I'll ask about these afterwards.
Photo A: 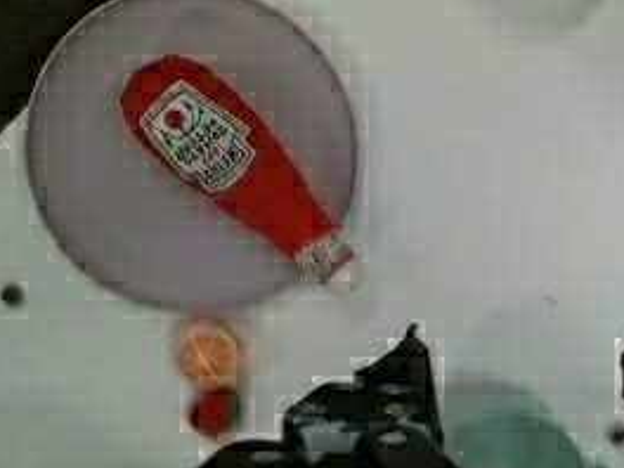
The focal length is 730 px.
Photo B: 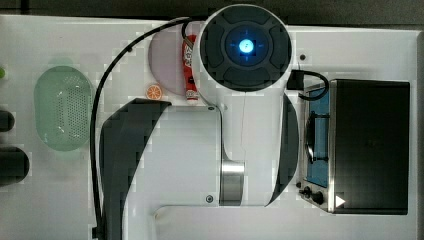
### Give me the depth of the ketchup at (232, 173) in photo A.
49.7 cm

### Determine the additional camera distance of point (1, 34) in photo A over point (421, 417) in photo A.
107.4 cm

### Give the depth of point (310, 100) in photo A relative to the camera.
53.8 cm

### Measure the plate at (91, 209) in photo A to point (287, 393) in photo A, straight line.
19.5 cm

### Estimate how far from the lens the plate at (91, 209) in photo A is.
54.7 cm

